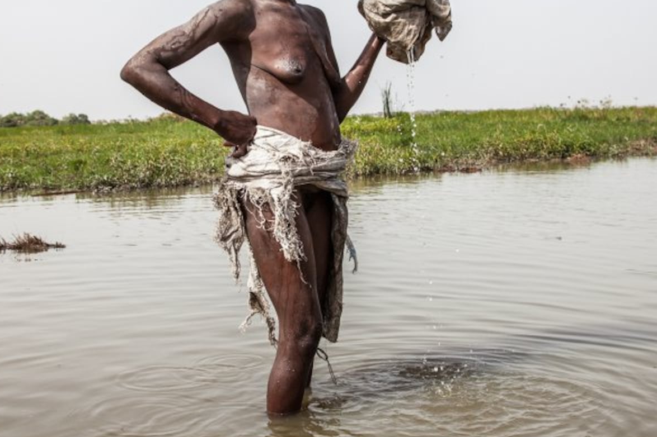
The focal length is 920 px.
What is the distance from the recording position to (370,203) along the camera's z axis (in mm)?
12031

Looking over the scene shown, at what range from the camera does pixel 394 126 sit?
26.1 meters

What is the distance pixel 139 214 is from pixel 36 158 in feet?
30.5

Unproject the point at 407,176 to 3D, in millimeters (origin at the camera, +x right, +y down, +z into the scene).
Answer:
(1401, -758, 16517)

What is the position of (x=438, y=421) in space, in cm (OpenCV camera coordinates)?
(43, 79, 366)

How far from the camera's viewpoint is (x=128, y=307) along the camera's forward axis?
239 inches

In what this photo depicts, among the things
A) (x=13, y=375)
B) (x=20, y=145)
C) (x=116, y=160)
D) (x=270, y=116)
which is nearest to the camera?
(x=270, y=116)

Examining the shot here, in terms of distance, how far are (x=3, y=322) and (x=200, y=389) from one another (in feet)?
6.91

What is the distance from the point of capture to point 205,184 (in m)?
15.6

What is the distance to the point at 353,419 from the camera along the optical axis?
373 centimetres

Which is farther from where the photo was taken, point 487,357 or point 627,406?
point 487,357

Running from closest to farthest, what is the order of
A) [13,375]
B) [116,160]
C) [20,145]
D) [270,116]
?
[270,116], [13,375], [116,160], [20,145]

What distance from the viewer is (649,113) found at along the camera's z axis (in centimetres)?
3233

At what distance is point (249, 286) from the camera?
376 cm

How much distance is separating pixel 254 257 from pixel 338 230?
0.40m

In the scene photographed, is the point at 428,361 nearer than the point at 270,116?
No

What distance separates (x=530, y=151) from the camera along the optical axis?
2021 cm

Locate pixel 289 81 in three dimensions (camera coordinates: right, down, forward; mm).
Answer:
(-150, -531, 3542)

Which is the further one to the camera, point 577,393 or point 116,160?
point 116,160

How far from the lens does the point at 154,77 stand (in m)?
3.27

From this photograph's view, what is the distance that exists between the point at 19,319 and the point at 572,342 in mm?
3343

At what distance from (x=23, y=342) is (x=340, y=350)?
181 cm

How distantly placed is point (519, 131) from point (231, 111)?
2035 cm
